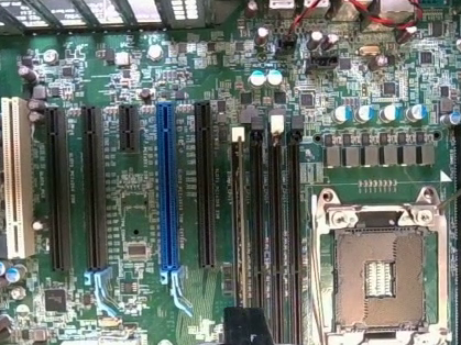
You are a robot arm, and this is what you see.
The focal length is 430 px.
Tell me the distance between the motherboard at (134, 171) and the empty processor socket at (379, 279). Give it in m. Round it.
My estimate is 0.15 meters.

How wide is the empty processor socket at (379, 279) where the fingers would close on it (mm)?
The empty processor socket at (379, 279): about 49 millimeters.

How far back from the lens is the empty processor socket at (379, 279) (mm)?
242 millimeters or so.

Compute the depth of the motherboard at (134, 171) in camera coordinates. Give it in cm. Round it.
Roughly 24 centimeters.

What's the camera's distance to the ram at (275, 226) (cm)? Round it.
24 centimeters.

